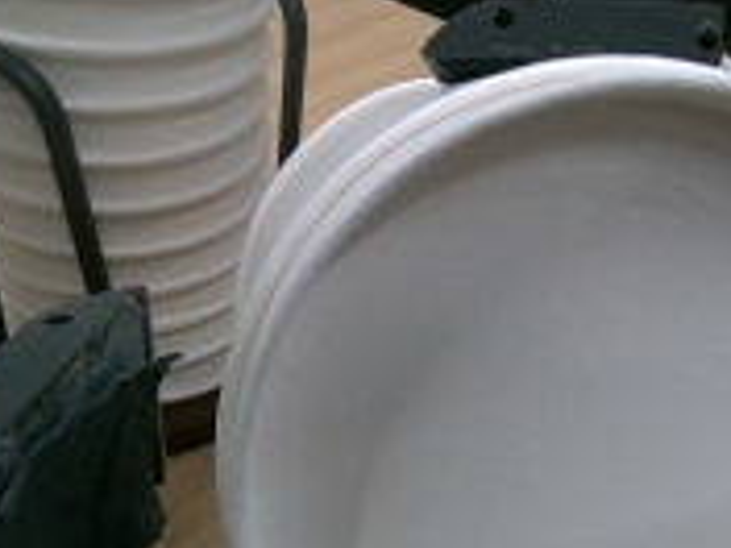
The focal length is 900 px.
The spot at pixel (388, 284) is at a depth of seven centimetres.
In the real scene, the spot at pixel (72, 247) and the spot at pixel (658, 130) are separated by twenty centimetres, point to point.
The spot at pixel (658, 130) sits seven centimetres from the camera.
